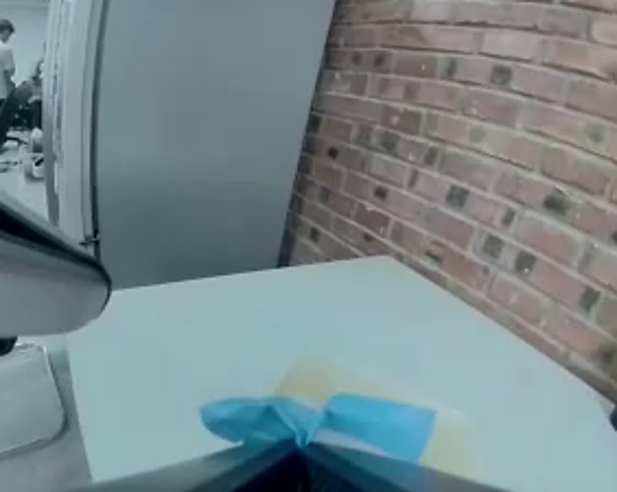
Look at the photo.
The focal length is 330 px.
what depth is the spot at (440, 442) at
10.7 inches or so.

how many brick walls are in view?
there's one brick wall in view.

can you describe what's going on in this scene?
a gripper is holding a thin, crumpled blue piece over a pale table, with something yellowish lying underneath. behind the table there's a brick wall and a plain grey panel, and a person is visible in the background at the far left.

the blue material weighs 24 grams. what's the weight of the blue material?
24 grams

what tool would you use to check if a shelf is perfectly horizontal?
a spirit level

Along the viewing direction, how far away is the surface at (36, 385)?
The surface at (36, 385) sits about 35.0 inches away.

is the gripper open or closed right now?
it looks closed, pinching the blue material.

